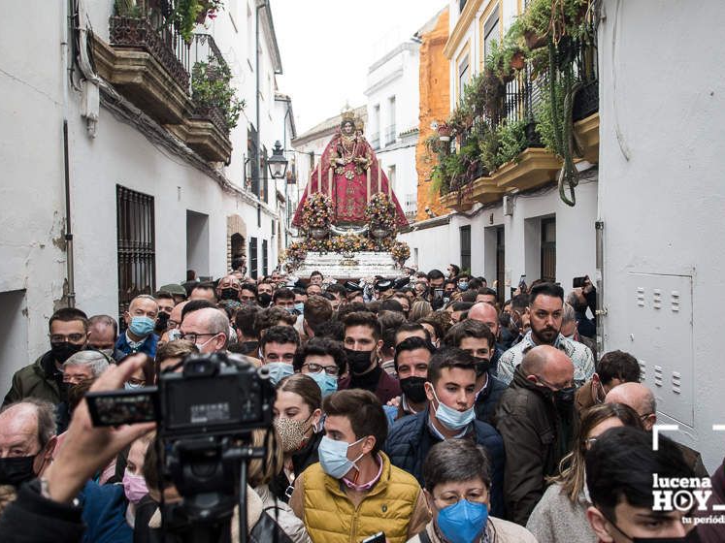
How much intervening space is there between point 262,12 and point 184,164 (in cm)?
1177

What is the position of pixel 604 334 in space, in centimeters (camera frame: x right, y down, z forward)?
(213, 55, 646)

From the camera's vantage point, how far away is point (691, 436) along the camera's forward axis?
15.6 feet

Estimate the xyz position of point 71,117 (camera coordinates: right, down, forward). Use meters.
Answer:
(-2.65, -1.40, 6.60)

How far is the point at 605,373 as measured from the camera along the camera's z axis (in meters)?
4.05

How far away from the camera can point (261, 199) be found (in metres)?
22.7

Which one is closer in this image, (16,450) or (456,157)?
(16,450)

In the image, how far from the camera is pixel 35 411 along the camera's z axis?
9.04 ft

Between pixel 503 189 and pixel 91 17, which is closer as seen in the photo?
pixel 91 17

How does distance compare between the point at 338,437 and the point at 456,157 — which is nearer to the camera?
the point at 338,437

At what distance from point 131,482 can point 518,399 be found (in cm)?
177

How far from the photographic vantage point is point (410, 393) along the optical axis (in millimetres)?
4180

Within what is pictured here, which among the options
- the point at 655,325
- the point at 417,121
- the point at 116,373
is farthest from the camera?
the point at 417,121

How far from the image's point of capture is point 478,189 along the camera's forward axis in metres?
13.9

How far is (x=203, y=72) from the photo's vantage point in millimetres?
10832

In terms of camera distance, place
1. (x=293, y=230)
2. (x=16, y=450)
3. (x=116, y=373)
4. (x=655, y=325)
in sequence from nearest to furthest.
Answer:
(x=116, y=373) → (x=16, y=450) → (x=655, y=325) → (x=293, y=230)

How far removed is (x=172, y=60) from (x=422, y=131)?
59.9 ft

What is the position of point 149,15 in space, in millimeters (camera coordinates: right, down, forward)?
(-2502, -3010, 8533)

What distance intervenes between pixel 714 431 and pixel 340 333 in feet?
8.46

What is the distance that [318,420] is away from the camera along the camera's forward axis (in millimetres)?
3567

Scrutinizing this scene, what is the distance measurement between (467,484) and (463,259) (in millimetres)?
17465

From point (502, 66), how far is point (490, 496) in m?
8.72

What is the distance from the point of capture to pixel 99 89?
7.07m
